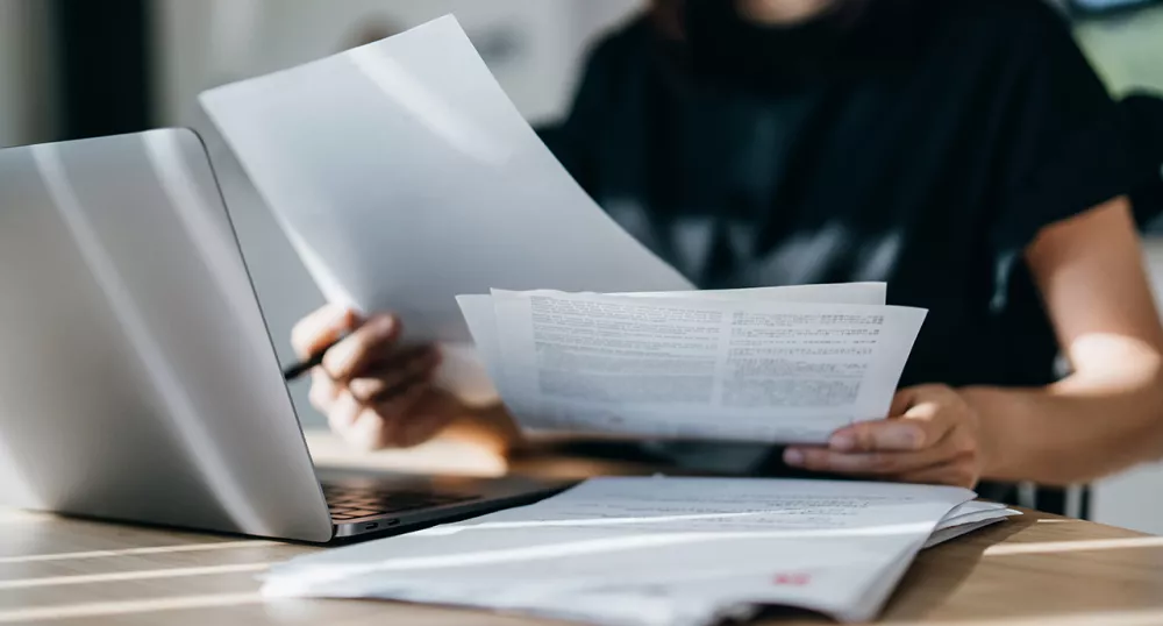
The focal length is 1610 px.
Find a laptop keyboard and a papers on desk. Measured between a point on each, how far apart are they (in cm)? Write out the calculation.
Laptop keyboard: at (383, 502), depth ≈ 72.6 cm
Papers on desk: at (658, 554), depth ≈ 59.0 cm
Gap in the image plane ≈ 11.8 cm
Depth gap = 72.6 − 59.0 = 13.6 cm
Distance = √(gap in the image plane² + depth gap²) = √(11.8² + 13.6²) = 18.0 cm
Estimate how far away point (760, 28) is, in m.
1.08
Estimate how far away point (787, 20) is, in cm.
106.5
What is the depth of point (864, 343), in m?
0.69
